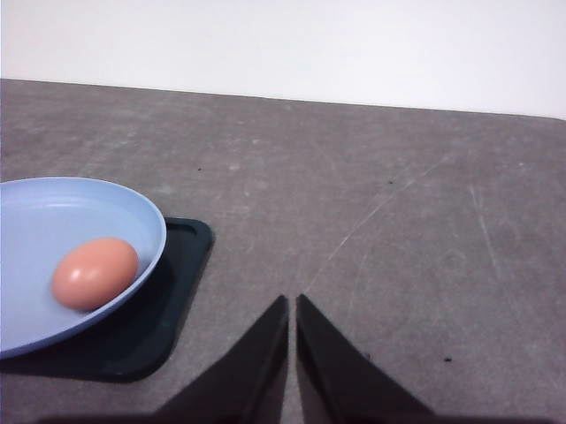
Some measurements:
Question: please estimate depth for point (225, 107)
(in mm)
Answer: 664 mm

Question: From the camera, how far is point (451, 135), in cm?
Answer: 61 cm

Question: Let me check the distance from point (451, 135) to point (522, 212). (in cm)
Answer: 22 cm

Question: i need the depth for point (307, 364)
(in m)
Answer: 0.09 m

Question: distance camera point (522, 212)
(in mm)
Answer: 433 mm

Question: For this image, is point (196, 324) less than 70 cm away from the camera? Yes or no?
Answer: yes

